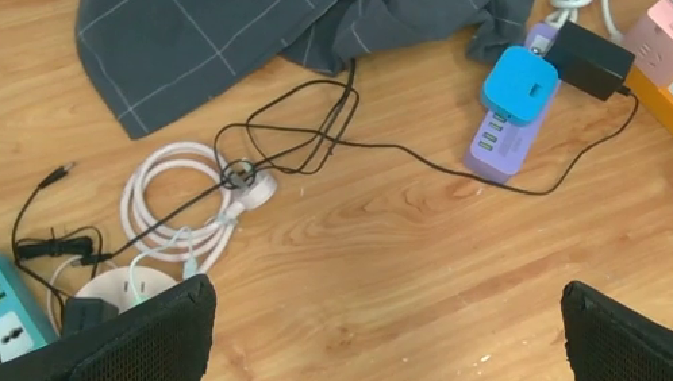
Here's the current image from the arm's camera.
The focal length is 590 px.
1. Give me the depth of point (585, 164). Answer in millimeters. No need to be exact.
Roughly 548 millimetres
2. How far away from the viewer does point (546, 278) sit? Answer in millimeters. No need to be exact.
Roughly 516 millimetres
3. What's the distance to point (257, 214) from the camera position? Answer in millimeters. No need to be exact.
Roughly 530 millimetres
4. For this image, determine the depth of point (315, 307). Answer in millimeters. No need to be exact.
Roughly 507 millimetres
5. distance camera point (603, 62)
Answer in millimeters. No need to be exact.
Roughly 495 millimetres
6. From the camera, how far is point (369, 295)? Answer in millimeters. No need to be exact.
Roughly 511 millimetres
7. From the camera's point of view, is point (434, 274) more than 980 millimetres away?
No
